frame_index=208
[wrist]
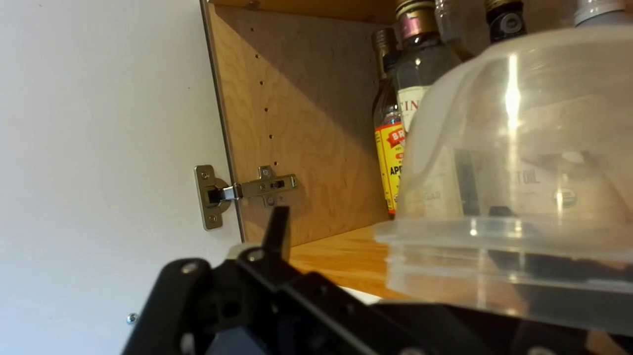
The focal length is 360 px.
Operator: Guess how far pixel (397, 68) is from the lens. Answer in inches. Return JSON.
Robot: {"answer_in": 11}
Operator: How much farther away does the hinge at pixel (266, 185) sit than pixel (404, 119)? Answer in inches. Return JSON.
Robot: {"answer_in": 5}
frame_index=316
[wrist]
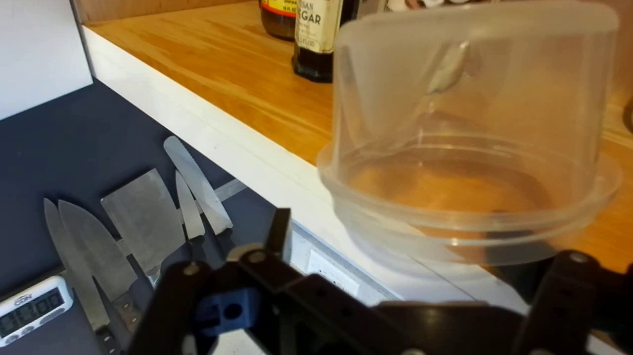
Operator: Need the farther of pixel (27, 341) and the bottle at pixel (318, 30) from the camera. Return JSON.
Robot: {"answer": "pixel (27, 341)"}
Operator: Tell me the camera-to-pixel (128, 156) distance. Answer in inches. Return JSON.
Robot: {"answer_in": 17}
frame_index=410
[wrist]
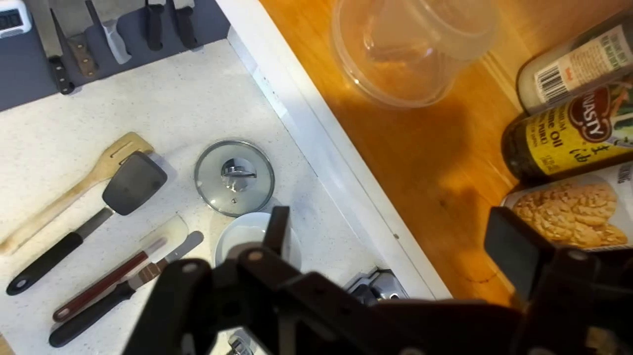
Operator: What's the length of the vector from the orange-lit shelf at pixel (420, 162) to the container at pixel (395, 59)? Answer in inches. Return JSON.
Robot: {"answer_in": 3}
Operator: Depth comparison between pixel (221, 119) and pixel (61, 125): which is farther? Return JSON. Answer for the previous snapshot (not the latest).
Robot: {"answer": "pixel (61, 125)"}
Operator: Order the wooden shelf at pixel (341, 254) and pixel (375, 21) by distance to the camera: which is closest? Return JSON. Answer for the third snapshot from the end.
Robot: {"answer": "wooden shelf at pixel (341, 254)"}
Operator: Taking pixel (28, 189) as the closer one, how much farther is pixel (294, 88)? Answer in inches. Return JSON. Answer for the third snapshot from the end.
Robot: {"answer_in": 7}
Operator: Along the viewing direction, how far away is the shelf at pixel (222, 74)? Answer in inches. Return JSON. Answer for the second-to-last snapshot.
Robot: {"answer_in": 11}
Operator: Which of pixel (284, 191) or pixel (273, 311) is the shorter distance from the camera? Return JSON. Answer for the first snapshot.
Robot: {"answer": "pixel (273, 311)"}
